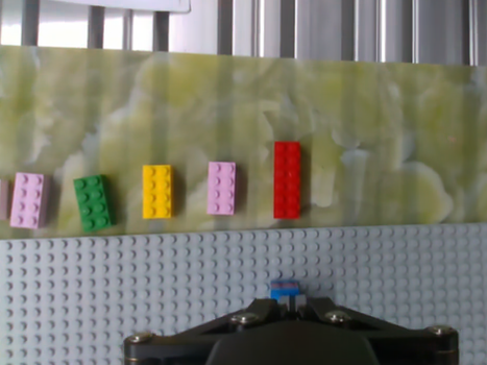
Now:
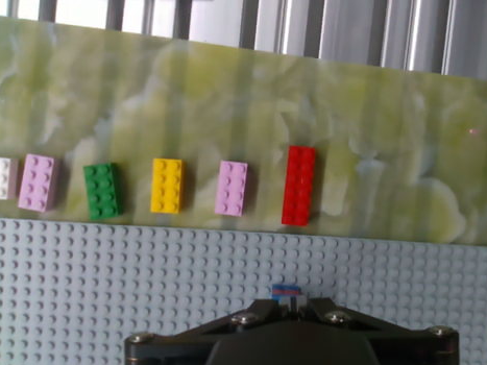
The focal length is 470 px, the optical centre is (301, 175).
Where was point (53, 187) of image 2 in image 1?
[44, 203]
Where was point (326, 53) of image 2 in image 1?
[302, 53]
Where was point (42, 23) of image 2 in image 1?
[24, 47]
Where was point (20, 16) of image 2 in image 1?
[3, 42]
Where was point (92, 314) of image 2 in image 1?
[91, 329]
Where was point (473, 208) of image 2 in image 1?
[458, 186]
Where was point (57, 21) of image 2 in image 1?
[40, 44]
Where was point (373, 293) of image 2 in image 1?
[371, 279]
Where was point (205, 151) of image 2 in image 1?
[193, 156]
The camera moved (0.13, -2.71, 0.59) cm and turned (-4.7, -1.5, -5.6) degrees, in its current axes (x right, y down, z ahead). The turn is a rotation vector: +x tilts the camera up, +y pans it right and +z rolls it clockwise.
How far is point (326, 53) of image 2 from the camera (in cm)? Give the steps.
In image 1: (302, 53)
Lens distortion: small
Without the rotation = (302, 53) rotated by (4.7, 1.5, 5.6) degrees = (329, 12)
Shift in y = 12 - 53 = -41 px
Pixels from centre = 12 - 175 = -163 px
Depth = (focal length × move down - pixels from centre × move ahead) / shift = (470 × (-2.71) - (-163) × 0.59) / (-41) = (-1273.7 - (-96.17)) / (-41) = -1177.53 / (-41) = 28.7 cm
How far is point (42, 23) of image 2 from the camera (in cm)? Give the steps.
In image 1: (24, 47)
Lens distortion: small
Without the rotation = (24, 47) rotated by (4.7, 1.5, 5.6) degrees = (49, -20)
Shift in y = -20 - 23 = -43 px
Pixels from centre = -20 - 175 = -195 px
Depth = (focal length × move down - pixels from centre × move ahead) / shift = (470 × (-2.71) - (-195) × 0.59) / (-43) = (-1273.7 - (-115.05)) / (-43) = -1158.65 / (-43) = 26.9 cm
